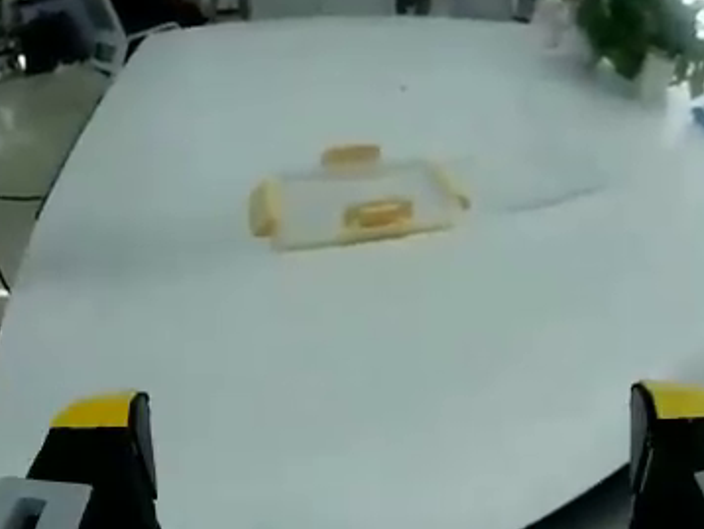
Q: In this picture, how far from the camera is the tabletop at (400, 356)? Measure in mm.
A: about 277 mm
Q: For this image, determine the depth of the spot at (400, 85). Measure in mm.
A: about 626 mm
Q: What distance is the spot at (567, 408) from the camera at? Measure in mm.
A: about 242 mm
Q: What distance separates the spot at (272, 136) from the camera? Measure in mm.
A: about 487 mm
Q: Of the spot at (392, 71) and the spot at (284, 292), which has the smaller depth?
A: the spot at (284, 292)
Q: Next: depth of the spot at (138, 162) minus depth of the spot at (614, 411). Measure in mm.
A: about 208 mm
